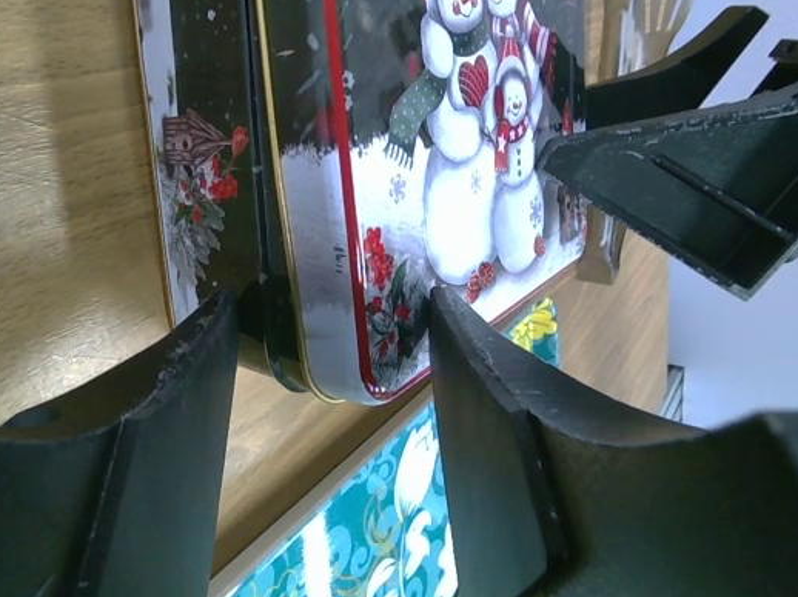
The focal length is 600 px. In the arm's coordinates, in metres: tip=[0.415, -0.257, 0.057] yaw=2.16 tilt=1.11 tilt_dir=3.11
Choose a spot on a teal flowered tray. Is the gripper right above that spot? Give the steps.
Teal flowered tray: pixel (378, 540)
Going straight down, the gripper lands at: (333, 305)
Gap right in the picture ≈ 0.086 m
Gap up in the picture ≈ -0.119 m
Picture right, in the arm's axes = (cos(yaw), sin(yaw)) = (cos(2.16), sin(2.16)) = (-0.556, 0.831)
Picture up, in the arm's axes = (-sin(yaw), cos(yaw)) = (-0.831, -0.556)
Move = gap right × picture right + gap up × picture up = 0.086 × (-0.556, 0.831) + (-0.119) × (-0.831, -0.556) = (0.051, 0.138) m
Target = tip + move = (0.415, -0.257) + (0.051, 0.138) = (0.466, -0.119) m
Distance to move = √(0.051² + 0.138²) = 0.147 m
Lined up (within 0.02 m)? 0.147 ≥ 0.02, so no
